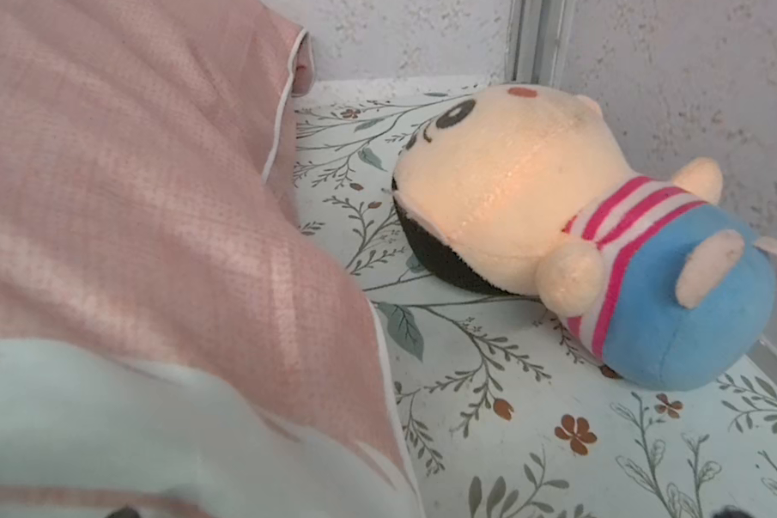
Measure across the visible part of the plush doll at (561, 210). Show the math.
Real size ≈ 16.2 cm
Opposite edges: (415, 131), (766, 321)
Size in the image = sqrt((766 - 415)^2 + (321 - 131)^2) = 399 px
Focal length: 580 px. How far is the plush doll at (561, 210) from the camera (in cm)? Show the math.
Distance = focal length * real size / size in the image = 580 * 16.2 / 399 = 23.5 cm
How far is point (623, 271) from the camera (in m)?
0.22
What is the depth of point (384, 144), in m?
0.41
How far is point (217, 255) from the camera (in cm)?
15.8
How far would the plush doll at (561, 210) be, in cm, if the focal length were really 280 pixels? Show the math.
Distance = focal length * real size / size in the image = 280 * 16.2 / 399 = 11.4 cm
